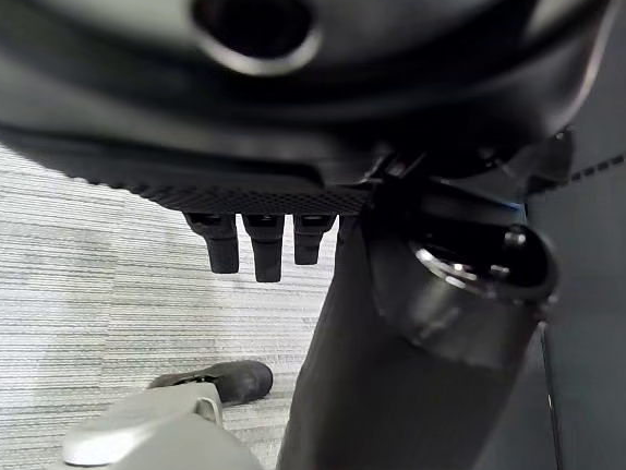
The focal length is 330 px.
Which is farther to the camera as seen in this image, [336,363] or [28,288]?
[28,288]

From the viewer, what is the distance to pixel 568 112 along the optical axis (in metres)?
0.07

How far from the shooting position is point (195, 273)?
578mm

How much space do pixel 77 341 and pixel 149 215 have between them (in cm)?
22.4

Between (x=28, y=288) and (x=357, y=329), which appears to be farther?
(x=28, y=288)

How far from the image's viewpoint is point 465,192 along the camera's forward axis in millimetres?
78

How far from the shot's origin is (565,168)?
2.87 inches

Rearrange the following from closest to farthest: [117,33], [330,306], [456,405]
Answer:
[117,33]
[456,405]
[330,306]

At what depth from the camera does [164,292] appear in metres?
0.56

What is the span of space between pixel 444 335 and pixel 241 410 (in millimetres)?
571

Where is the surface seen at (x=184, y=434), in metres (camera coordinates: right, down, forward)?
(-0.081, 0.126, 0.205)

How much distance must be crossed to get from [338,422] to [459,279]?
1.86 inches

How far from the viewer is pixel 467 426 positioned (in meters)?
0.07

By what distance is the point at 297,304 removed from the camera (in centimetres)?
62.8

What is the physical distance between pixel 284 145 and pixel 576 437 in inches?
33.89

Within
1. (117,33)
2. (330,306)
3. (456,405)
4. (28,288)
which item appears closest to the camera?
(117,33)

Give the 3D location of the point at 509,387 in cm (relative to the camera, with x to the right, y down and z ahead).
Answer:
(4.2, 3.3, 6.9)

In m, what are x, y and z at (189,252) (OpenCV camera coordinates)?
(-0.216, 0.032, 0.582)

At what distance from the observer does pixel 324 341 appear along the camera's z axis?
9.7 cm

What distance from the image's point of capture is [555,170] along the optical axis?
0.236 feet

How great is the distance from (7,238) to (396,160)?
25.68 inches

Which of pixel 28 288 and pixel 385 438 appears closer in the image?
pixel 385 438

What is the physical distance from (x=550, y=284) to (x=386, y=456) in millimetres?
54
